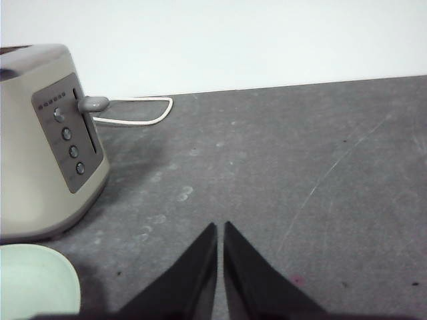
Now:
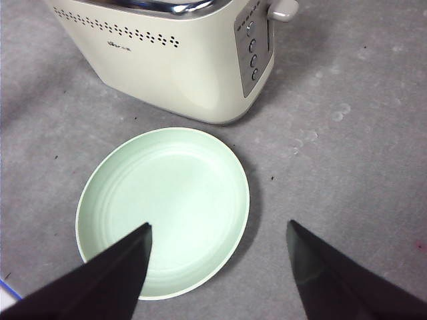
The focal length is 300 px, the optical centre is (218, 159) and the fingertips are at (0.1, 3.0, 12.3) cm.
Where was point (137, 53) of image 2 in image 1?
out of view
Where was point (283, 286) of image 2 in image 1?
out of view
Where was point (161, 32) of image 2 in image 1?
out of view
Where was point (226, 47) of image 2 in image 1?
[28, 124]
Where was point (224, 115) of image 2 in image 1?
[50, 218]
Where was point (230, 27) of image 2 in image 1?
[26, 100]
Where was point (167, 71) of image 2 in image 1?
out of view
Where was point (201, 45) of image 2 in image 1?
out of view
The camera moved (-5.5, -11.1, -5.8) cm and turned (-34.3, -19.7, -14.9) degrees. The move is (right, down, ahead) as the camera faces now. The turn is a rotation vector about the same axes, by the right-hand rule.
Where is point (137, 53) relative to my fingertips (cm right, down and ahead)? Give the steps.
Match in image 1: out of view, so can't triangulate
Depth by eye ≈ 32.5 cm
Right of the camera = (x − centre x) × depth ÷ focal length = (137 − 218) × 32.5 ÷ 300 = -8.8 cm
Down from the camera = (y − centre y) × depth ÷ focal length = (53 − 159) × 32.5 ÷ 300 = -11.5 cm
Offset = (right, down, depth) − fingertips = (-8.8, -11.5, 32.5) − (0.1, 3.0, 12.3) = (-8.9, -14.5, 20.2) cm
If I closed now, would that point be between the fingertips? no
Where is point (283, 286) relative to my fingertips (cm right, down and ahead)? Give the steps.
Match in image 1: out of view, so can't triangulate
Depth by eye ≈ 30.1 cm
Right of the camera = (x − centre x) × depth ÷ focal length = (283 − 218) × 30.1 ÷ 300 = 6.5 cm
Down from the camera = (y − centre y) × depth ÷ focal length = (286 − 159) × 30.1 ÷ 300 = 12.7 cm
Offset = (right, down, depth) − fingertips = (6.5, 12.7, 30.1) − (0.1, 3.0, 12.3) = (6.4, 9.7, 17.8) cm
If I closed now, would that point be between the fingertips? no
